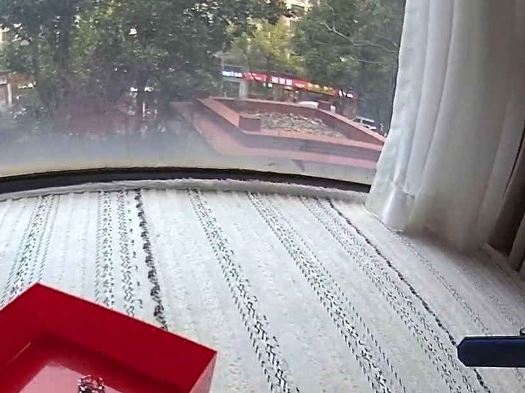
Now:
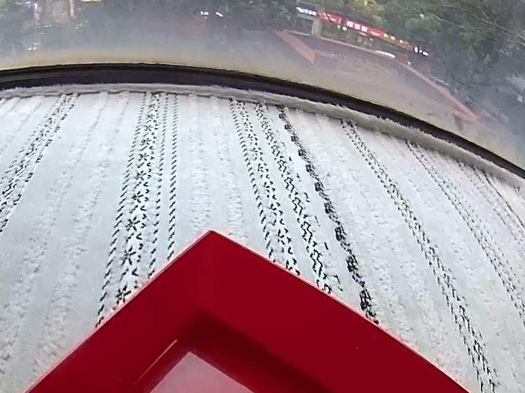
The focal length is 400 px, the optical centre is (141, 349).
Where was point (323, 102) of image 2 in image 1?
[177, 178]
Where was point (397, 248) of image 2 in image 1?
[198, 274]
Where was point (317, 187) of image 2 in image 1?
[145, 246]
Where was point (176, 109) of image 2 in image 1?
[57, 207]
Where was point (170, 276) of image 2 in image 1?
[13, 307]
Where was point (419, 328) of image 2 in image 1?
[200, 321]
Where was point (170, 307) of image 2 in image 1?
[19, 325]
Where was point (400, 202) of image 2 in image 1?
[216, 243]
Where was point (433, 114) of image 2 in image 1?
[273, 163]
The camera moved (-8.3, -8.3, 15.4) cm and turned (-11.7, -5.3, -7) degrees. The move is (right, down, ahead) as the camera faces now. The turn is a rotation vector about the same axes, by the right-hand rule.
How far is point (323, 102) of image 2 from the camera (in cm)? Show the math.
Same point in image 1: (177, 178)
Lens distortion: too large to triangulate
Estimated depth ≈ 40.4 cm
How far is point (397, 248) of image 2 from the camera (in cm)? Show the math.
Same point in image 1: (198, 274)
Lens distortion: too large to triangulate
Estimated depth ≈ 26.5 cm
